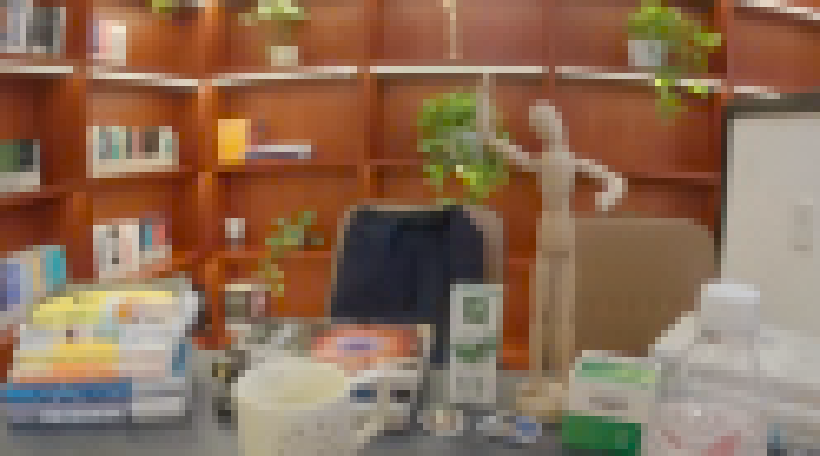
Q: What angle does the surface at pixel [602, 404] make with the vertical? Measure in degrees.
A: approx. 2°
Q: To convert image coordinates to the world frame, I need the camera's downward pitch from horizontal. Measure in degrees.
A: approx. 9°
